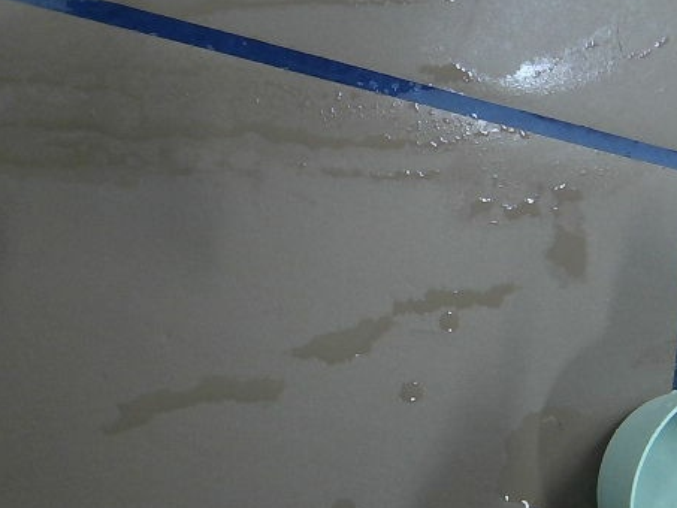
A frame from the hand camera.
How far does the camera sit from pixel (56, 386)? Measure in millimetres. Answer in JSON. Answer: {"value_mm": 291}
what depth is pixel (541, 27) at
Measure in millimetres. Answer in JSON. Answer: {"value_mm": 351}
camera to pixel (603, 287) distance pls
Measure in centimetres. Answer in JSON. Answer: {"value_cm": 34.7}
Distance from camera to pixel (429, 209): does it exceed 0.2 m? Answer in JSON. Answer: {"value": true}
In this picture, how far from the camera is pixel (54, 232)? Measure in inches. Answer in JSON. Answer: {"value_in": 11.6}
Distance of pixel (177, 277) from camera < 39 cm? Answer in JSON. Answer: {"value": true}
